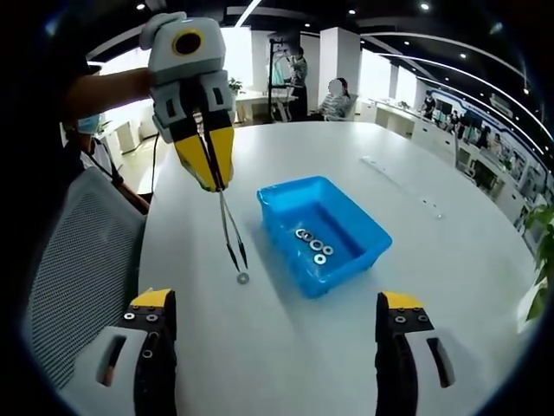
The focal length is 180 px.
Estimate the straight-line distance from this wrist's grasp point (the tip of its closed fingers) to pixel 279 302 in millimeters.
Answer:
79

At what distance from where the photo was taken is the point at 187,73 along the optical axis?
123mm

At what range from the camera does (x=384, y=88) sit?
3.690 m

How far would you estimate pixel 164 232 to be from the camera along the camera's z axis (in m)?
0.268

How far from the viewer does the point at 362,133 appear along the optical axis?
0.740m

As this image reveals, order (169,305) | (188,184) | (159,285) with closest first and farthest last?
(169,305) < (159,285) < (188,184)

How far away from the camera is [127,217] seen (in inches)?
9.93

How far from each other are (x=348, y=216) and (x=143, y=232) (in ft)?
1.203

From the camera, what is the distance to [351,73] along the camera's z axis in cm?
319.1

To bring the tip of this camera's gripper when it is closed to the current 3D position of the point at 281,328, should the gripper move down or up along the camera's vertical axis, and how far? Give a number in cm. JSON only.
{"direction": "down", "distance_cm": 6.3}

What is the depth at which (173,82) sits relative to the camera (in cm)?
12.3

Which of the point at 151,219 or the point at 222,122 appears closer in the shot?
the point at 222,122

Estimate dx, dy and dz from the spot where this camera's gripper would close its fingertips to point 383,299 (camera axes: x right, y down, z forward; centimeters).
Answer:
(6.2, -0.7, -3.4)

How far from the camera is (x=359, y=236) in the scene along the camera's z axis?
0.804ft

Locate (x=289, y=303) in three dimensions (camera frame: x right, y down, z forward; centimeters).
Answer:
(1.3, 10.5, 19.1)

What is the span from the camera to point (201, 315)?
0.174 meters

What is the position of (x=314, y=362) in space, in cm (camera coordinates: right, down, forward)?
(3.7, 15.3, 13.6)

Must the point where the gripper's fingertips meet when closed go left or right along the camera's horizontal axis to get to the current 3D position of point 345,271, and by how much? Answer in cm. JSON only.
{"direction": "right", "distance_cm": 6.3}

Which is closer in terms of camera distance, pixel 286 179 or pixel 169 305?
pixel 169 305

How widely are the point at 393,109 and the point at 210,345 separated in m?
3.776

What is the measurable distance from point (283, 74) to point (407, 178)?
1.739 metres

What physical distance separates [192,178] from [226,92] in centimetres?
30.8

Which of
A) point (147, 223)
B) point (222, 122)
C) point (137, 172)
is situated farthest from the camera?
point (137, 172)

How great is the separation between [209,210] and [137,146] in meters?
4.245

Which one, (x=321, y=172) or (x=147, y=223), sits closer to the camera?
(x=147, y=223)

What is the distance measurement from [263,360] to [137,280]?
232 millimetres

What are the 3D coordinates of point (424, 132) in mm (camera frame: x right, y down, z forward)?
(1983, -1082, 1709)
